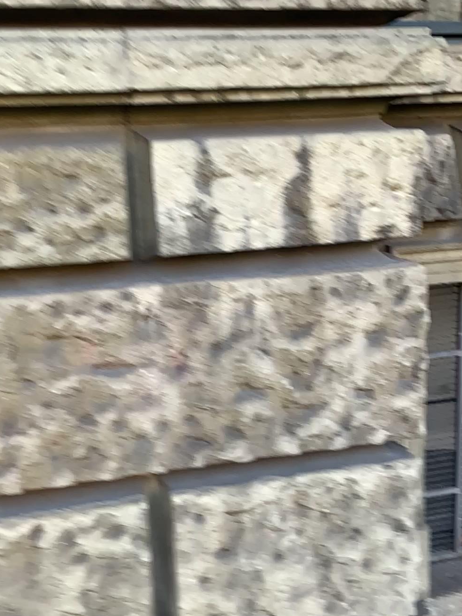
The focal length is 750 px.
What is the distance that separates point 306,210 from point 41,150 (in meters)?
0.60

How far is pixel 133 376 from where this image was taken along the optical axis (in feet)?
5.55

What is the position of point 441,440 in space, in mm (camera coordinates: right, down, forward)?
(711, 447, 2531)

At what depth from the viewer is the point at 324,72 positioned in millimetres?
1633

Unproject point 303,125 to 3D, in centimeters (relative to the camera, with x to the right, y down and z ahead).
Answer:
(17, -41, 171)

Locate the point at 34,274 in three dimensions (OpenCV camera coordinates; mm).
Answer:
(-424, -73, 1630)

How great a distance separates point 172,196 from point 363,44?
1.76ft

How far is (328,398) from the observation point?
182 centimetres

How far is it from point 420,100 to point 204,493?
1172 mm

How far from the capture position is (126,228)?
5.48 ft

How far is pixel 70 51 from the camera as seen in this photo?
4.94 ft

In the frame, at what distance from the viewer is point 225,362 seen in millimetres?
1742

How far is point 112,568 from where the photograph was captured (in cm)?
177

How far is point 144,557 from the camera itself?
5.88 ft

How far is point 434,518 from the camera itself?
2.57 metres

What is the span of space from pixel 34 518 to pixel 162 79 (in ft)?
3.30

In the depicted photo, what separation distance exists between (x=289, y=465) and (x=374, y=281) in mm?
498

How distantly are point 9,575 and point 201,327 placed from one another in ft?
2.34
